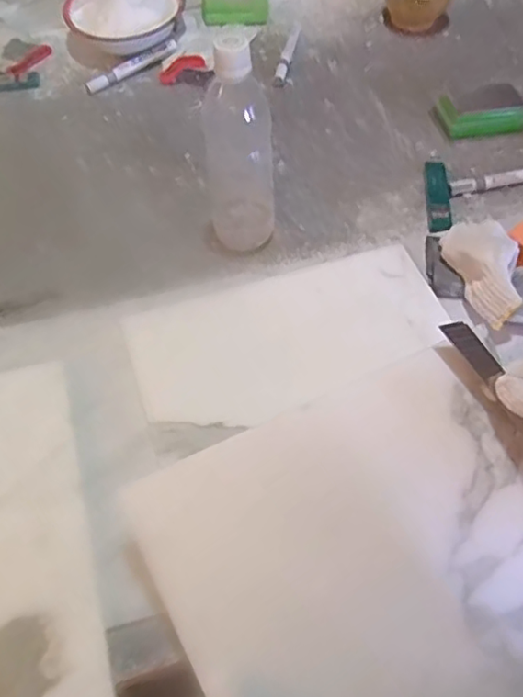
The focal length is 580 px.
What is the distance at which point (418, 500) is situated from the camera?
1.418ft

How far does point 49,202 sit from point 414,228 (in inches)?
16.53

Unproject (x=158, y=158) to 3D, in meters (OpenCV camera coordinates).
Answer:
(-0.127, -0.232, 0.726)

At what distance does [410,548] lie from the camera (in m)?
0.427

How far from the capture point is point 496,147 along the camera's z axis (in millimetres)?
734

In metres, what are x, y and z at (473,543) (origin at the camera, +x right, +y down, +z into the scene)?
(0.160, 0.147, 0.429)

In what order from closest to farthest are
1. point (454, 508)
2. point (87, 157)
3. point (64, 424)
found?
point (454, 508), point (64, 424), point (87, 157)

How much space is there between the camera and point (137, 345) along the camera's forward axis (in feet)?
1.760

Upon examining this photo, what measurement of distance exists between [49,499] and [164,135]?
49.1 cm

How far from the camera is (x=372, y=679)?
16.02 inches

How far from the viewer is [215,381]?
51.8cm

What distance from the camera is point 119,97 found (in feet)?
2.602

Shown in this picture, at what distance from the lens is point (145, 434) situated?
1.617 ft

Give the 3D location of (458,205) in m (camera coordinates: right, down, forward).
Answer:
(0.222, -0.161, 0.670)

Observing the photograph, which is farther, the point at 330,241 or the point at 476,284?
the point at 330,241

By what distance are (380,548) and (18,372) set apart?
0.355 m

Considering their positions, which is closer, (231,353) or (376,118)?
(231,353)

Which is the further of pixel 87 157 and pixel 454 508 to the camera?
pixel 87 157

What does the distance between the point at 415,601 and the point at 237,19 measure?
32.13 inches

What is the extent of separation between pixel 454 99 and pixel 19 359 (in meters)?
0.598

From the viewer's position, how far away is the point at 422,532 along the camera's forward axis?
42.9 centimetres

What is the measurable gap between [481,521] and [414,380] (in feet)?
0.386

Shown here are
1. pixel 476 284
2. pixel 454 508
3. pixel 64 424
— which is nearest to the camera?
pixel 454 508
